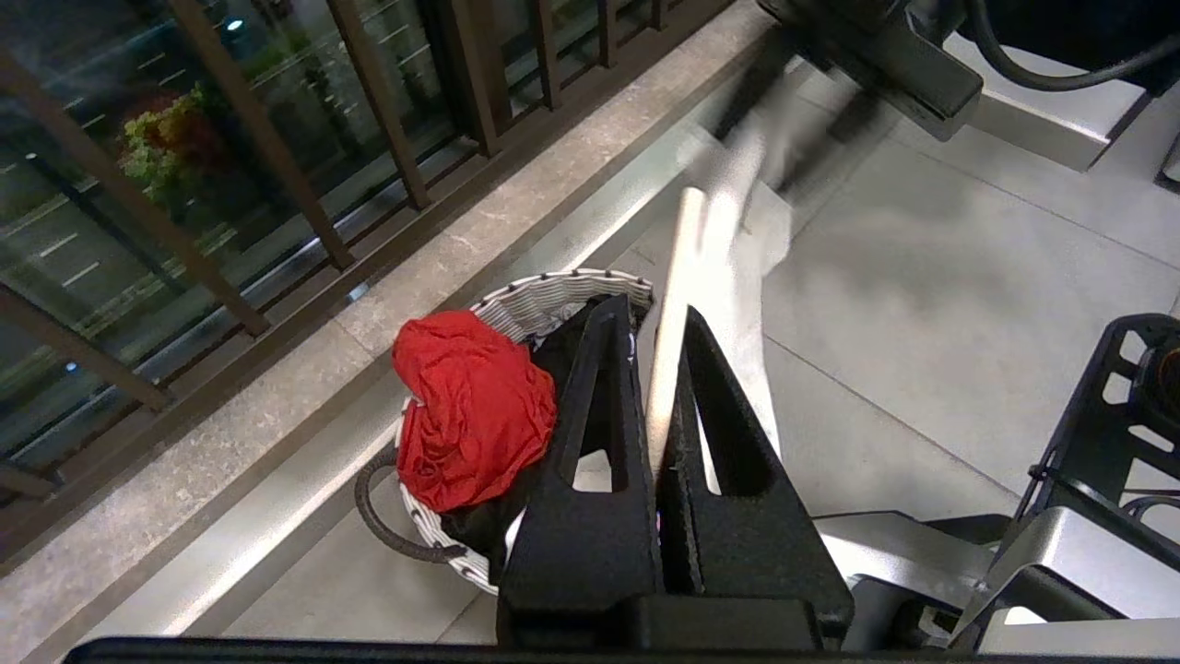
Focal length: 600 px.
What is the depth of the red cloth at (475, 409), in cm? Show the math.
True size ≈ 20.8 cm
Edges: (471, 313), (479, 502)
Size in the image = √((479 - 471)² + (502 - 313)²) = 189 px
Depth = focal length × true size / size in the image = 600 × 20.8 / 189 = 66.0 cm
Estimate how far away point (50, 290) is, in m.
0.542
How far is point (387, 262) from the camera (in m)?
0.793
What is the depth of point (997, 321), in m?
1.055
